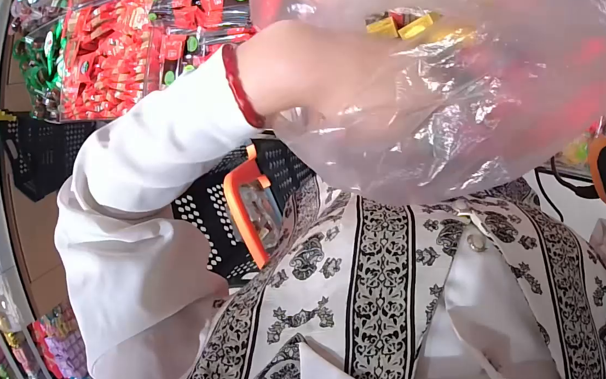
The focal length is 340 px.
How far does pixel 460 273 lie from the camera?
0.565 feet

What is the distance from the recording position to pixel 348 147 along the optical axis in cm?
18.5

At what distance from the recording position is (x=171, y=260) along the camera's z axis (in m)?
0.21

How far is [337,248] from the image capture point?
0.20 m

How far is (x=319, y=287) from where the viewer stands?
189mm

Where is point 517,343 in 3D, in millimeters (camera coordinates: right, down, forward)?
(113, 86, 142)

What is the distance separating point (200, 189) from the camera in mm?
1196

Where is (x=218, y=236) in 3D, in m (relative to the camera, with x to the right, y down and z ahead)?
(-0.313, 0.163, 1.194)

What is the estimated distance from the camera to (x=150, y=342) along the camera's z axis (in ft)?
0.57

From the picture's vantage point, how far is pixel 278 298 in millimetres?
193

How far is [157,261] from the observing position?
0.657 feet
